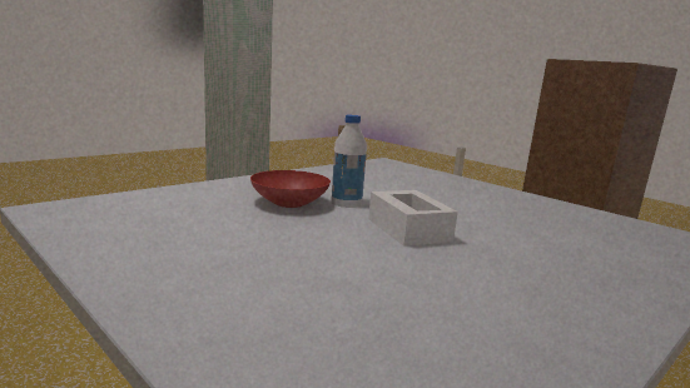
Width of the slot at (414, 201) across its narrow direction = 4.8 cm
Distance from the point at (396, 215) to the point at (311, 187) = 26.3 cm
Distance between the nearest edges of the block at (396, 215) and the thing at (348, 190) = 7.6 cm
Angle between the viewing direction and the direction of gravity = 75°
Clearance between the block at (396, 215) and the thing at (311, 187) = 9.1 cm
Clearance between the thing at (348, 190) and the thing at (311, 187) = 0.8 cm
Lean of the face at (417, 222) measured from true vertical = 0°
